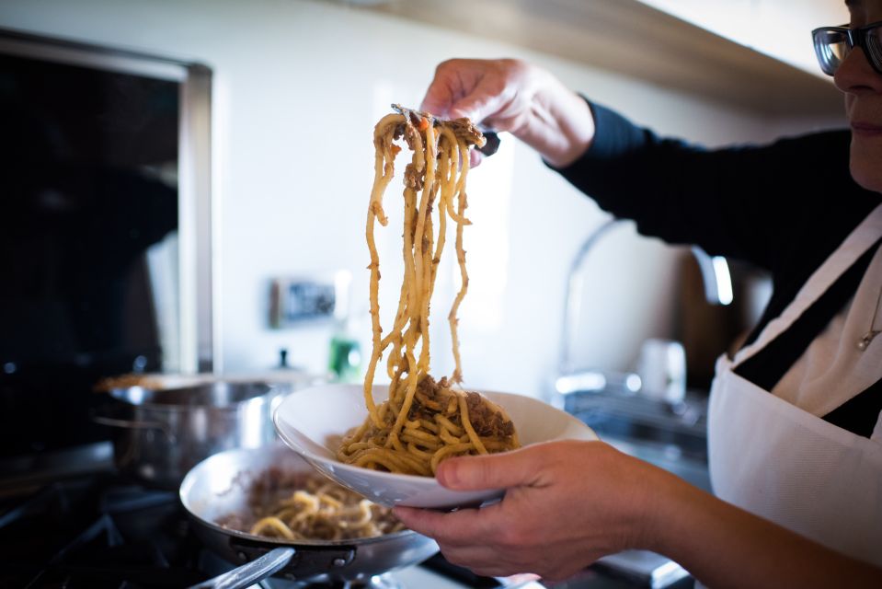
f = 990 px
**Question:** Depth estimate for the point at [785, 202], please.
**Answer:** 37.2 inches

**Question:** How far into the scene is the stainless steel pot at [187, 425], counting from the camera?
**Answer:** 37.2 inches

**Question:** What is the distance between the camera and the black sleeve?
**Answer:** 38.8 inches

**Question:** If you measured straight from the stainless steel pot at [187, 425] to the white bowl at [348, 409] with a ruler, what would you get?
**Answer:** 8.6 inches

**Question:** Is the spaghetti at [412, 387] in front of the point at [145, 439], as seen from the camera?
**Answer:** Yes

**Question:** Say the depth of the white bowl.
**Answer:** 31.7 inches

